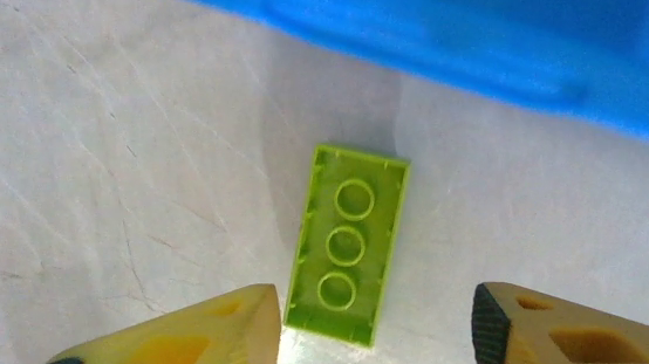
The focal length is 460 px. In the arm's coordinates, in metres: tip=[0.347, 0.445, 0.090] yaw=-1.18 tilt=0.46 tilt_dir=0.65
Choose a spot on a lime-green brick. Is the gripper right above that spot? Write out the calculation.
Lime-green brick: at (347, 241)
Where the gripper would land: (398, 239)
Gap right in the image ≈ -0.017 m
Gap up in the image ≈ -0.002 m
Image right, in the arm's axes = (cos(yaw), sin(yaw)) = (cos(-1.18), sin(-1.18)) = (0.381, -0.925)
Image up, in the arm's axes = (-sin(yaw), cos(yaw)) = (0.925, 0.381)
Move = gap right × image right + gap up × image up = -0.017 × (0.381, -0.925) + (-0.002) × (0.925, 0.381) = (-0.008, 0.015) m
New position = tip + move = (0.347, 0.445) + (-0.008, 0.015) = (0.339, 0.460) m
Distance to move = √((-0.008)² + 0.015²) = 0.017 m
Lined up (within 0.02 m)? 0.017 < 0.02, so yes
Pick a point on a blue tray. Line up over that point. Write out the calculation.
Blue tray: at (468, 28)
Where the gripper would land: (398, 239)
Gap right in the image ≈ 0.019 m
Gap up in the image ≈ 0.057 m
Image right, in the arm's axes = (cos(yaw), sin(yaw)) = (cos(-1.18), sin(-1.18)) = (0.381, -0.925)
Image up, in the arm's axes = (-sin(yaw), cos(yaw)) = (0.925, 0.381)
Move = gap right × image right + gap up × image up = 0.019 × (0.381, -0.925) + 0.057 × (0.925, 0.381) = (0.060, 0.004) m
New position = tip + move = (0.347, 0.445) + (0.060, 0.004) = (0.407, 0.449) m
Distance to move = √(0.060² + 0.004²) = 0.060 m
Lined up before moving (within 0.02 m)? 0.060 ≥ 0.02, so no
